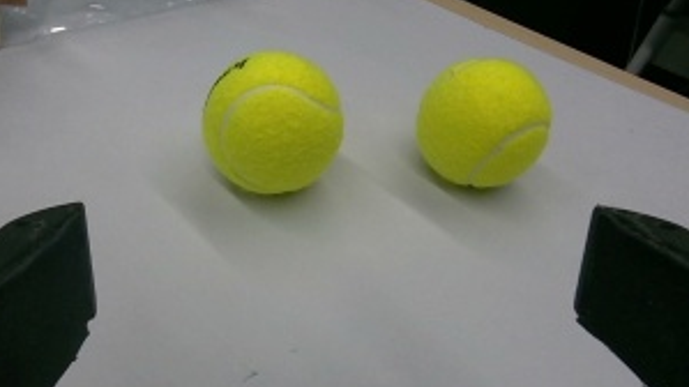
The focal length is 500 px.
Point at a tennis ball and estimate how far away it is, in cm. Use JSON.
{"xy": [273, 120], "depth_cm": 20.6}
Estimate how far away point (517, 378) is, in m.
0.19
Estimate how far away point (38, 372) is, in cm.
7.0
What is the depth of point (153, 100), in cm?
30.2
